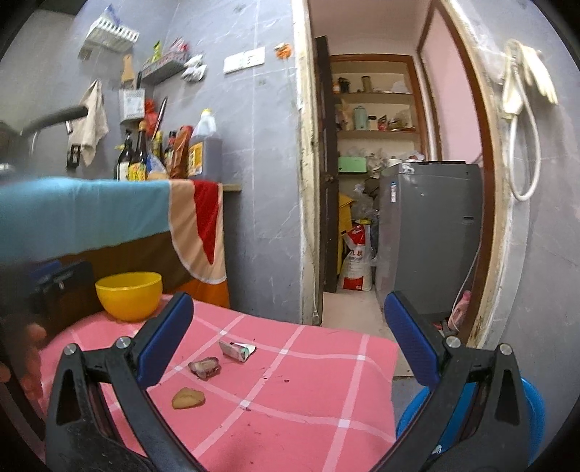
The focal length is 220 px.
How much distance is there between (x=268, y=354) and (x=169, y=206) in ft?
1.182

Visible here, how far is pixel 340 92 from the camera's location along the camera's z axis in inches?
66.44

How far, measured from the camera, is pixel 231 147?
72.3 centimetres

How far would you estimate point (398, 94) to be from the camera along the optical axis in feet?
4.973

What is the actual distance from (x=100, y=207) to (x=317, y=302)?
72.0cm

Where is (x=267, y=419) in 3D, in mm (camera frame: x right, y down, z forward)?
(-18, 181, 155)

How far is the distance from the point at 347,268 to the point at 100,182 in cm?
152.8

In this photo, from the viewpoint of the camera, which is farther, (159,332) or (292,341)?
(292,341)

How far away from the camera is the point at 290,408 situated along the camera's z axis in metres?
0.170

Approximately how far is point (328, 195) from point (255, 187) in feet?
2.742

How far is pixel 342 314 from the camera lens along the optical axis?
122.3 cm

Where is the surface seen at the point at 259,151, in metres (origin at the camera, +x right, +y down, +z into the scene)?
(-0.086, -0.259, 0.696)

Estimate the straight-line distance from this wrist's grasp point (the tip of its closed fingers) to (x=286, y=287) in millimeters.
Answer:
634

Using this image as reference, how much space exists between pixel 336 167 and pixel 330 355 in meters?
1.343

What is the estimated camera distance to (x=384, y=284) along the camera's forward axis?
1180mm

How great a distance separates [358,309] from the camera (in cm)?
126.2

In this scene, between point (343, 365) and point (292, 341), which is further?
point (292, 341)

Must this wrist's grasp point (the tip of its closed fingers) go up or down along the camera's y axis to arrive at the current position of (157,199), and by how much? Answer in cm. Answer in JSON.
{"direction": "up", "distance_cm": 10.0}

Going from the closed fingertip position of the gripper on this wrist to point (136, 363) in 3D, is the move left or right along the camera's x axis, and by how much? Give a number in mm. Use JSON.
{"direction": "left", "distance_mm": 53}

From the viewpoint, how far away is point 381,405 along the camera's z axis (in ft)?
0.523

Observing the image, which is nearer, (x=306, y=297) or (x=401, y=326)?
(x=401, y=326)

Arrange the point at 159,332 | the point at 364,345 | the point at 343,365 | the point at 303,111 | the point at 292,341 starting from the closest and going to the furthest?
the point at 159,332
the point at 343,365
the point at 364,345
the point at 292,341
the point at 303,111

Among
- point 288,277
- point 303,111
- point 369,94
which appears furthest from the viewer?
point 369,94

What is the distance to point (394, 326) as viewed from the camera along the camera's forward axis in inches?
3.67

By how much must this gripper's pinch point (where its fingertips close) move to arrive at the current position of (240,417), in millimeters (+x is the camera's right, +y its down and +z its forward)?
(-46, 146, 28)

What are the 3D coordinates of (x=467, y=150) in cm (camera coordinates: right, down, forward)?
(106.7, -47.5, 92.3)

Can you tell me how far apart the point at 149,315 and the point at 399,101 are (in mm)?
2246
